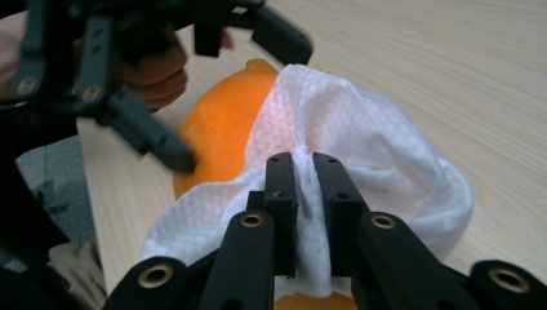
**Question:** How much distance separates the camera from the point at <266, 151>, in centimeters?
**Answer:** 12.3 centimeters.

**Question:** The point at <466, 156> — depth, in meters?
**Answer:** 0.210 meters.

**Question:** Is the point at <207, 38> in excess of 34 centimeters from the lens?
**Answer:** Nope.

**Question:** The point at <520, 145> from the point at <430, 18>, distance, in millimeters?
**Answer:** 218 millimeters.

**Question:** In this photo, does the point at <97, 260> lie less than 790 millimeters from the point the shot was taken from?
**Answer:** Yep.

